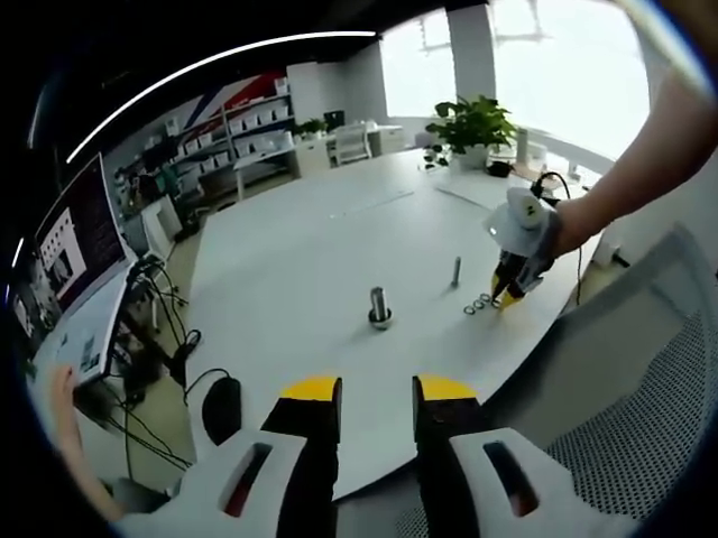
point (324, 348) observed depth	340 millimeters.
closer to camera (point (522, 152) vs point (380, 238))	Point (380, 238).
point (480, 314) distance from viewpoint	350 millimeters.
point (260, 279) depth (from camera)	489 millimeters.
